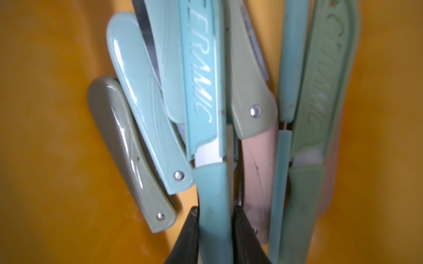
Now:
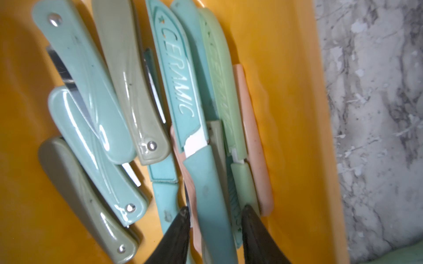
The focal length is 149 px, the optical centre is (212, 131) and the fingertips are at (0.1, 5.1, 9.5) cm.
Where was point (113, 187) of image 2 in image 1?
[165, 148]
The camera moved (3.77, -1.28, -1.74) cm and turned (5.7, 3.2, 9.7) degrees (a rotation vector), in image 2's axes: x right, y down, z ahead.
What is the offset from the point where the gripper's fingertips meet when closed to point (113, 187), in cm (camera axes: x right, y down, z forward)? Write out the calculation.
In image 1: (165, 148)
Lens distortion: small
Without the rotation = (165, 148) rotated by (-5.7, -3.2, -9.7) degrees = (160, 172)
Shift in x = 160 - 113 = 47 px
Pixels from centre = 160 - 212 = -52 px
Depth = (focal length × move right - pixels from centre × move ahead) / shift = (149 × 3.77 - (-52) × (-1.74)) / 47 = (561.73 - 90.48) / 47 = 471.25 / 47 = 10.0 cm
Right of the camera ≈ -6.7 cm
Down from the camera ≈ 3.5 cm
Offset = (right, down, depth) - fingertips = (-6.7, 3.5, 10.0) - (0.1, 5.1, 9.5) = (-6.8, -1.6, 0.5) cm
Between the fingers? no
